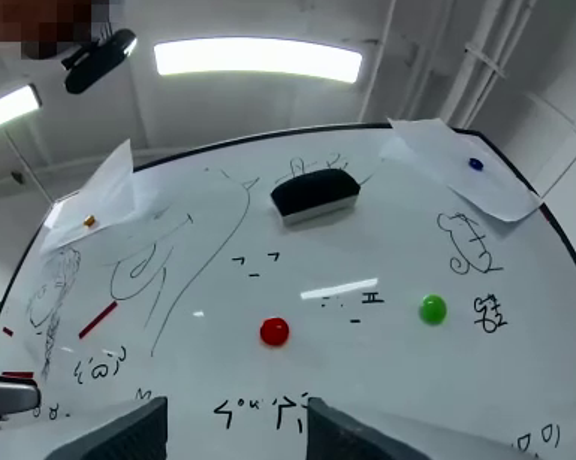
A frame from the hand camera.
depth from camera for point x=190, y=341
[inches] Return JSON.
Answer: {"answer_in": 8.3}
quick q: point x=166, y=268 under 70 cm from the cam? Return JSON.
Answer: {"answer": true}
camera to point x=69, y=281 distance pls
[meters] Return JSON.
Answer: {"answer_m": 0.280}
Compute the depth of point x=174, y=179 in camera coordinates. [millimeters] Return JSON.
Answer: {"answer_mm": 435}
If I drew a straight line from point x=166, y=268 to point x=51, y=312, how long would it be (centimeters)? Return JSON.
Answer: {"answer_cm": 24.7}
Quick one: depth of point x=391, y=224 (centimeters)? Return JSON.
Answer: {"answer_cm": 30.8}
